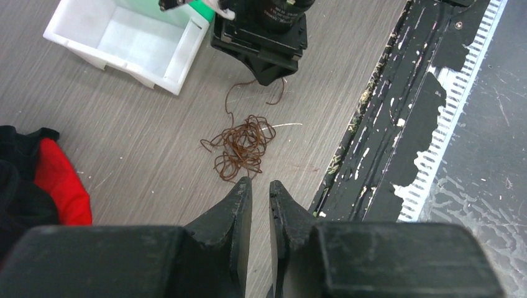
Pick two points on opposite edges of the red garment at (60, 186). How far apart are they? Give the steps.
Real size ≈ 4.8 cm
Endpoints: (48, 194), (77, 175)
Size in pixels = √((77 − 48)² + (194 − 175)²) = 35 px
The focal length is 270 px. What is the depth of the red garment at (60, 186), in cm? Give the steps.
Distance from the camera = focal length × real size / size in pixels = 270 × 4.8 / 35 = 37.0 cm
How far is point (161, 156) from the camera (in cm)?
40.6
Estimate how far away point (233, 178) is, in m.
0.40
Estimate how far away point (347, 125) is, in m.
0.40
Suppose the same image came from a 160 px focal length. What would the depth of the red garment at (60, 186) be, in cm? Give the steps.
Distance from the camera = focal length × real size / size in pixels = 160 × 4.8 / 35 = 21.9 cm
